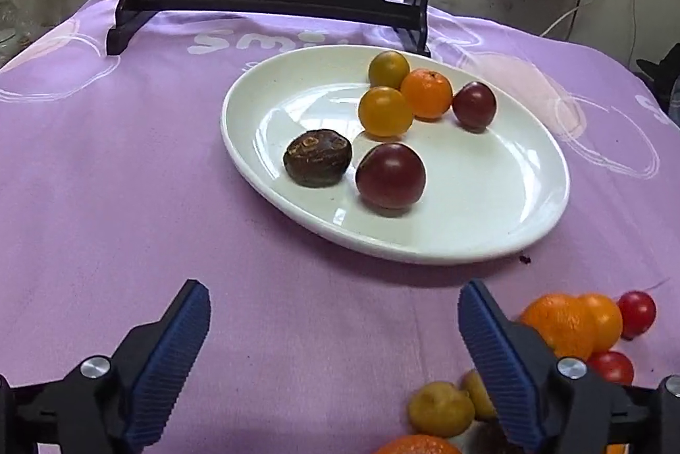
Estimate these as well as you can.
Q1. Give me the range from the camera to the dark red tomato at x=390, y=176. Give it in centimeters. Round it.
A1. approx. 23 cm

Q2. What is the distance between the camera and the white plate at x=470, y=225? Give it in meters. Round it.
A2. approx. 0.25 m

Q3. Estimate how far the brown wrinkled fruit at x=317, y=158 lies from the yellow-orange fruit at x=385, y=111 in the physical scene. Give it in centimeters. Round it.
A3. approx. 7 cm

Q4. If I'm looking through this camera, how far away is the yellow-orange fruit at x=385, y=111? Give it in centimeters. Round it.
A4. approx. 29 cm

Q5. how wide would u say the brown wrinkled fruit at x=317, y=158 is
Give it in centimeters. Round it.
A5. approx. 4 cm

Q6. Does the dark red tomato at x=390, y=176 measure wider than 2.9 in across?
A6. no

